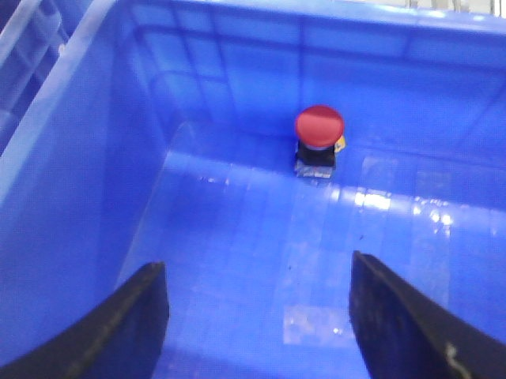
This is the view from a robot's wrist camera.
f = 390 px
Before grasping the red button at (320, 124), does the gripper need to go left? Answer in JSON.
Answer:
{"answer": false}
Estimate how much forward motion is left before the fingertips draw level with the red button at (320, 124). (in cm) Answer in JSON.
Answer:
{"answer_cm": 19.8}
